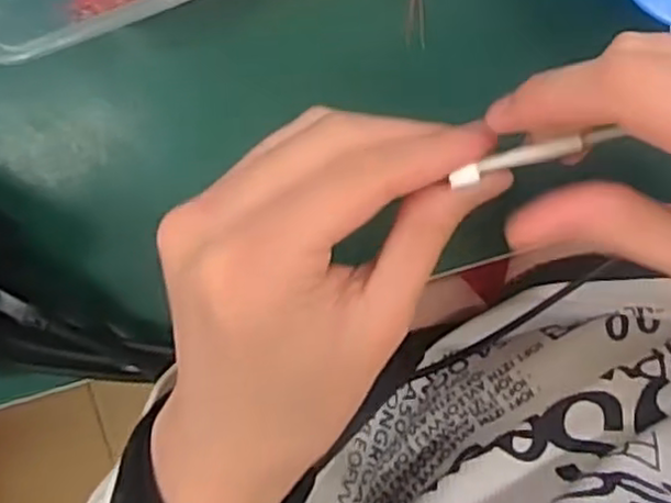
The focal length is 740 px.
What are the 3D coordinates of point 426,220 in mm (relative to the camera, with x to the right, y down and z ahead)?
(26, -9, 207)

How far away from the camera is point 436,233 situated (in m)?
0.21

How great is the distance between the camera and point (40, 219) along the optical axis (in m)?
0.36

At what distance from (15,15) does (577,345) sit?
321mm

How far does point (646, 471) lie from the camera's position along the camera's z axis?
31.1 centimetres

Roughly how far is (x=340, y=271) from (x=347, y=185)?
0.03 m

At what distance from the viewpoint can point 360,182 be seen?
19.2 centimetres

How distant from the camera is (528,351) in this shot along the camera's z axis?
42.3 cm

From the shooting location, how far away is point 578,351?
0.42 m

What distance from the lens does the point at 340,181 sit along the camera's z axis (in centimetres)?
19.0

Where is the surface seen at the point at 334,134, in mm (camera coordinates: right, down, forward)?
(1, -32, 200)

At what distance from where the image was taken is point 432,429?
0.43 metres

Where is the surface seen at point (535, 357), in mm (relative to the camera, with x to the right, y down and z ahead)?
(115, 60, 419)

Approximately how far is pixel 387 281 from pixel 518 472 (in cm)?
18.7

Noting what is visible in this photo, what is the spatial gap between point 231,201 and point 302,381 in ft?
0.16

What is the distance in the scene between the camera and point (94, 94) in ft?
1.11

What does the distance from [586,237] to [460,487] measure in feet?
0.63
